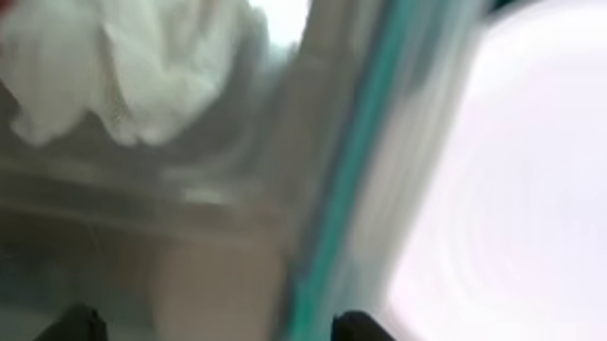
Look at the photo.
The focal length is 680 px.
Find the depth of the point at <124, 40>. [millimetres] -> I'd say 194 millimetres.
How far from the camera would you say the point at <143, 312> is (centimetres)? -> The camera is 26.9 centimetres from the point at <143, 312>.
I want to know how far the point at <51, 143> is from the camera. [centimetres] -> Looks like 23.7 centimetres.
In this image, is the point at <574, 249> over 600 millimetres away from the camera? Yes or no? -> No
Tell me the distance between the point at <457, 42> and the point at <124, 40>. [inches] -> approx 4.4 inches
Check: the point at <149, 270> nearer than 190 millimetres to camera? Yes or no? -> No
